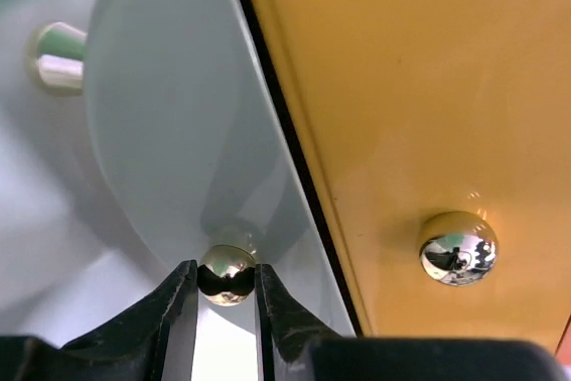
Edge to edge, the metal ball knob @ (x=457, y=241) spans 2.2 cm.
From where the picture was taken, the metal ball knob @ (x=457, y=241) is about 11.9 cm away.
